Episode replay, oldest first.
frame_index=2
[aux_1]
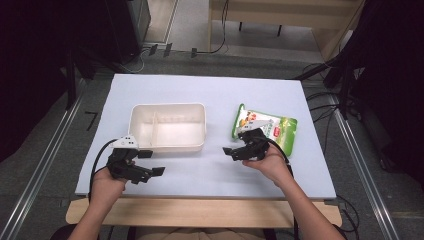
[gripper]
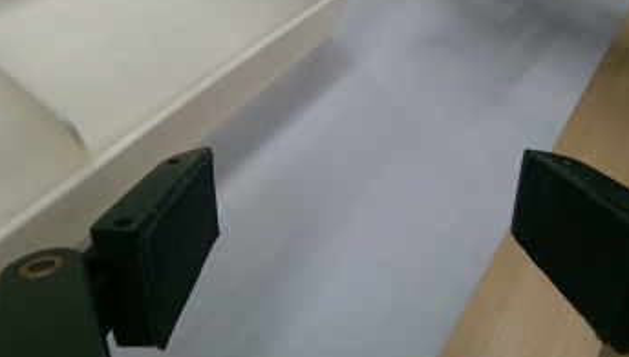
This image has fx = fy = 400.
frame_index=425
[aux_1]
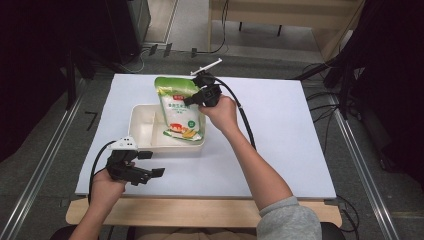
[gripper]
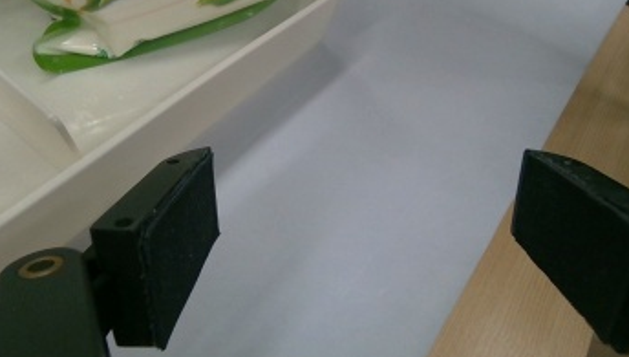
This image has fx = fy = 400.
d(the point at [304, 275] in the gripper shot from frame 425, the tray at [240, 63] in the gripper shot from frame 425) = 0.093 m
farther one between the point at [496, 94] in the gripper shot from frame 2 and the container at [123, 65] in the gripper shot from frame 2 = the point at [496, 94] in the gripper shot from frame 2
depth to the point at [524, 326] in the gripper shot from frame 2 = 0.198 m
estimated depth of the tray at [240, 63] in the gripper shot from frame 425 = 0.157 m
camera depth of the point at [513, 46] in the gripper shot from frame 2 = 0.276 m
